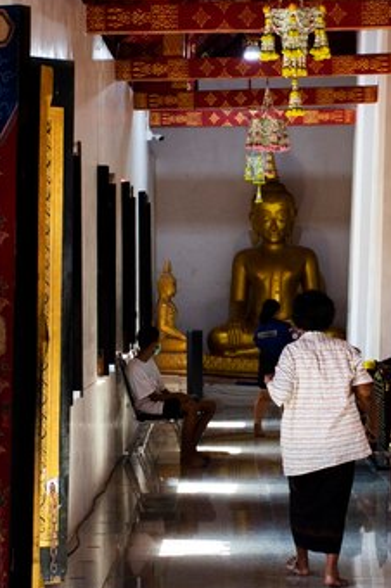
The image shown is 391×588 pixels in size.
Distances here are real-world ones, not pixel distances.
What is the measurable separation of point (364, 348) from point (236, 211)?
5.91 metres

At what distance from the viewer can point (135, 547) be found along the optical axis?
9.13 m

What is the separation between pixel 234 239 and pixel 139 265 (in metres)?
5.43

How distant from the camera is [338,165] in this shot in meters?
22.7

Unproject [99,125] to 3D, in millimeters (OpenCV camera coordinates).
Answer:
(-727, -1277, 12104)

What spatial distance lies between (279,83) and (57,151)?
17.3 metres

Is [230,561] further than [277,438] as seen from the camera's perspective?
No

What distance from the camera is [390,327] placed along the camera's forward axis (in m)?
15.2

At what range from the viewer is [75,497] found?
9.84m

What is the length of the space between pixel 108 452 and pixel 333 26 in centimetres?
398

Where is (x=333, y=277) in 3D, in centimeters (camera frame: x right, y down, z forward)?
(199, -24, 2312)

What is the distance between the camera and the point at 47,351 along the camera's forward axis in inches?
230

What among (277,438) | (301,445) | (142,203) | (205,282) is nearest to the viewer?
(301,445)

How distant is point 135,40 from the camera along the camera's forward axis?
15.3 metres

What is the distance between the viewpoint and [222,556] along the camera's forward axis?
8.76 metres

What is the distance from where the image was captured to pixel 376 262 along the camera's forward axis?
15548 millimetres

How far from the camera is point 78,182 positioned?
981cm

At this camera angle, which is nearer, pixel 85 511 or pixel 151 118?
pixel 85 511

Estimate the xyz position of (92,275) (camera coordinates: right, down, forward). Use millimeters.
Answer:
(-744, -132, 11590)

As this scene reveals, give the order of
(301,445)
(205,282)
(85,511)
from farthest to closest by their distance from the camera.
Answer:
(205,282) > (85,511) > (301,445)

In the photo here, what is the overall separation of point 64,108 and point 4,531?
1571 mm

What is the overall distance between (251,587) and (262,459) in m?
5.55

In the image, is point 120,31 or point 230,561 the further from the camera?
point 120,31
